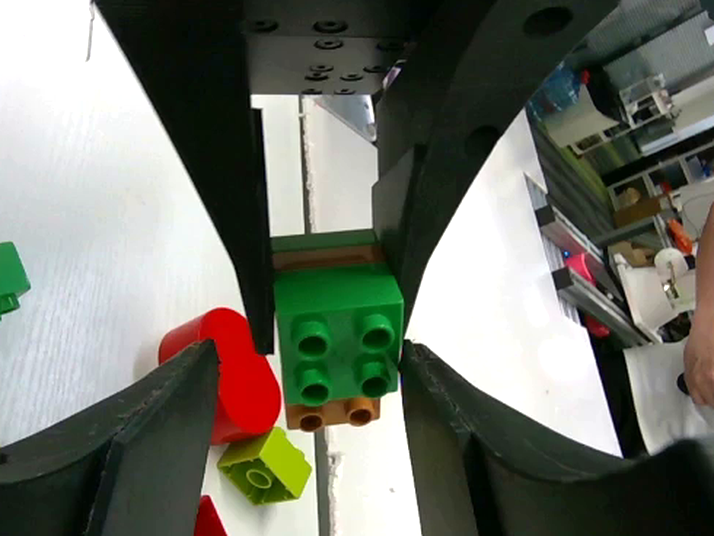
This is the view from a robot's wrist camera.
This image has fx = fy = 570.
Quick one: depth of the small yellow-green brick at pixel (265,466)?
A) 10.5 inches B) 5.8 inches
A)
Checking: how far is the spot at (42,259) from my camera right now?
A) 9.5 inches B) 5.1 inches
A)
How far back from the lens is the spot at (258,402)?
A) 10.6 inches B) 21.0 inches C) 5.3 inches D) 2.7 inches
A)
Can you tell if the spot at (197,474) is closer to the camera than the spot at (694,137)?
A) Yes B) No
A)
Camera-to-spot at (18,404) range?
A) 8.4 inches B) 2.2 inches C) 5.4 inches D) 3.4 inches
A)
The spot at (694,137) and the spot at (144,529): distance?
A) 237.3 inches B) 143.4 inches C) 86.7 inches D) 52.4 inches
A)
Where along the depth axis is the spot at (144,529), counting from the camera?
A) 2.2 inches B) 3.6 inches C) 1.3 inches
B)
